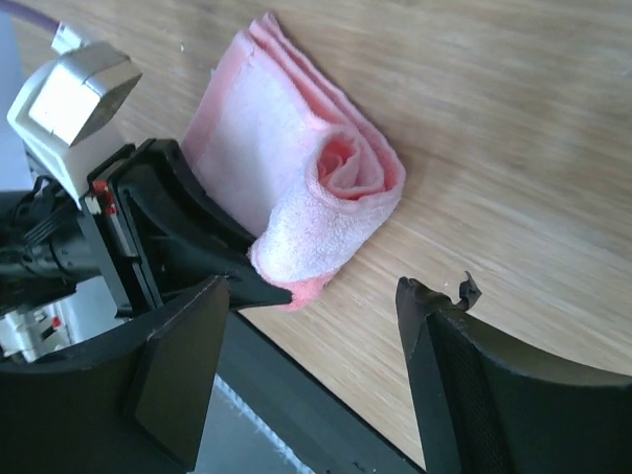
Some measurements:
Looking through the camera, the spot at <468, 35> is about 17.1 centimetres away.
In this image, the depth of the spot at <224, 439> is roughly 50.6 centimetres.
The depth at the spot at <587, 231> is 16.6 centimetres.
A string stretched from the spot at <55, 234> to the spot at <587, 231> would measure 27.1 centimetres.
The camera sees the spot at <246, 212> at a depth of 28.4 centimetres.
